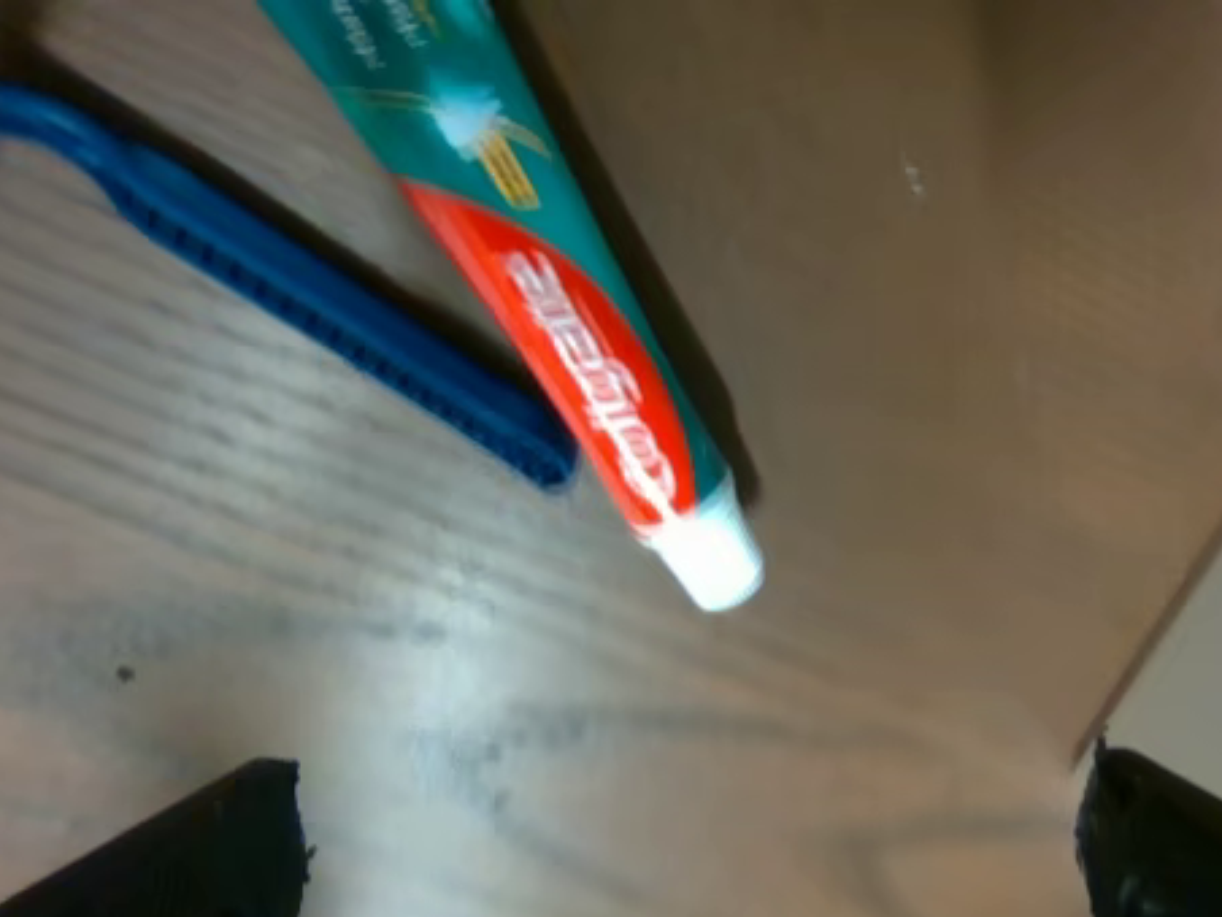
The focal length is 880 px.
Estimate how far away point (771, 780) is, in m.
0.225
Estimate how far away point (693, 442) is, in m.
0.156
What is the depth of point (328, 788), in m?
0.204
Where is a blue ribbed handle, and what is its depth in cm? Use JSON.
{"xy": [185, 215], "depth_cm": 13.8}
